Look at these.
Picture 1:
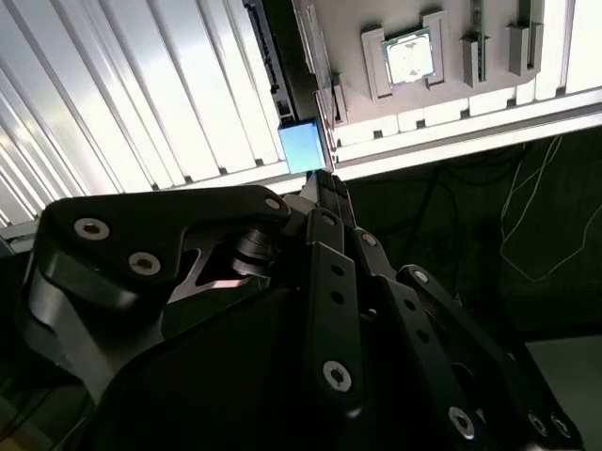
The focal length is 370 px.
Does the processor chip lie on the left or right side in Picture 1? right
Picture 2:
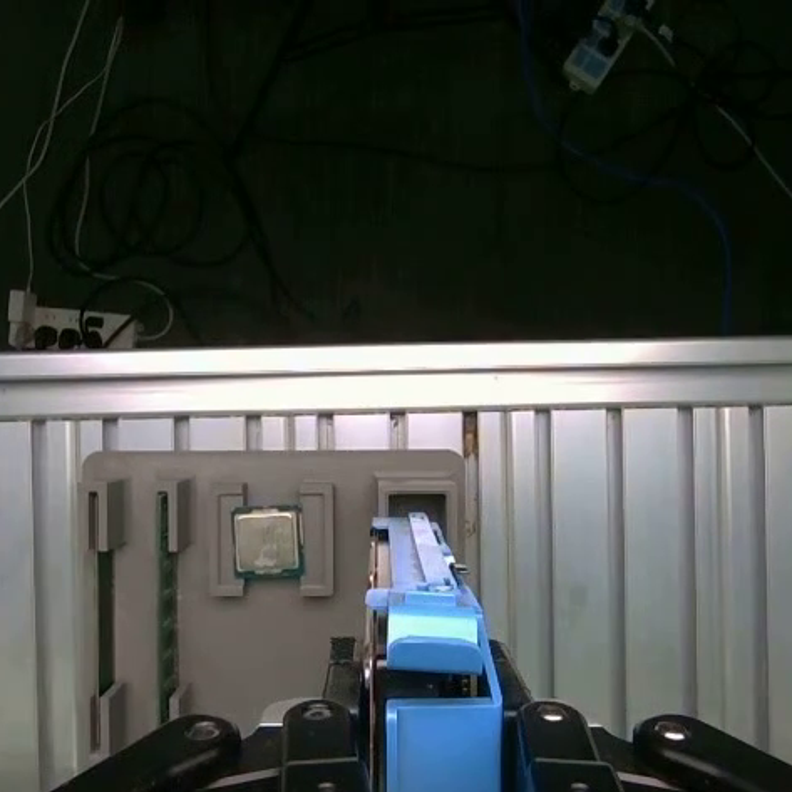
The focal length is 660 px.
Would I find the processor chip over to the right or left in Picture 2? left
